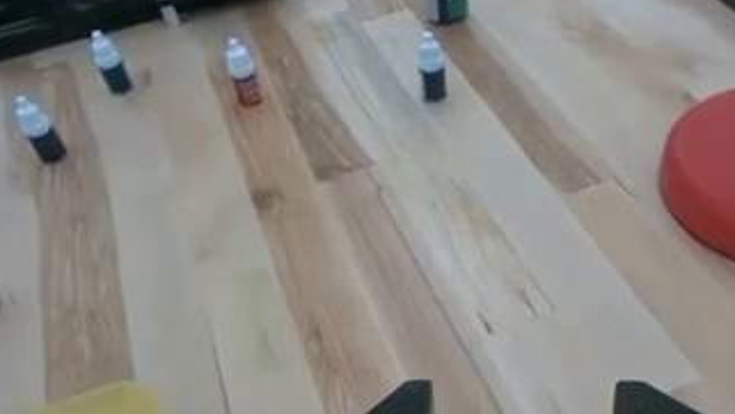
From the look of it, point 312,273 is 437 mm from the camera.
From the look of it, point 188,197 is 509 mm from the camera.
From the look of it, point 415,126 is 527 mm from the camera.
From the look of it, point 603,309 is 381 mm from the camera.
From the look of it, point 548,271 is 408 mm from the camera.
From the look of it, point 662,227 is 419 mm from the camera.
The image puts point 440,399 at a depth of 358 mm.
